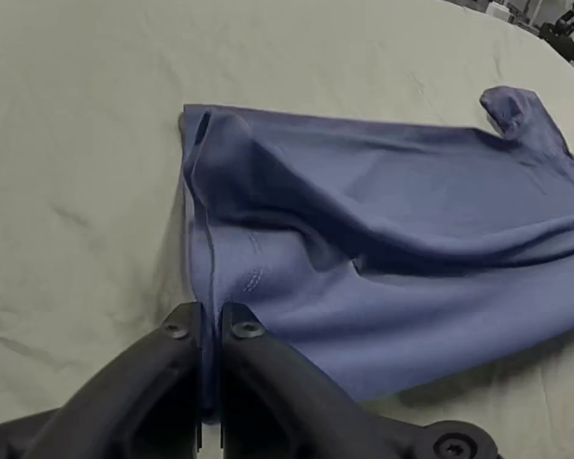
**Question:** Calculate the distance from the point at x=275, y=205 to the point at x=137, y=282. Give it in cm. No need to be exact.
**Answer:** roughly 12 cm

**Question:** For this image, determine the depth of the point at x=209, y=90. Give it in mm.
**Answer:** roughly 370 mm

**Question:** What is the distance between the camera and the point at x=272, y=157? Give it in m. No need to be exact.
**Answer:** roughly 0.25 m

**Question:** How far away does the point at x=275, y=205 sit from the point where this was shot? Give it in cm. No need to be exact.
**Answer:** roughly 26 cm

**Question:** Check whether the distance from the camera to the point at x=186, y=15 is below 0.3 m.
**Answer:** no

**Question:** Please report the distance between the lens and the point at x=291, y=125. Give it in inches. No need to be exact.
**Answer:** roughly 13 in

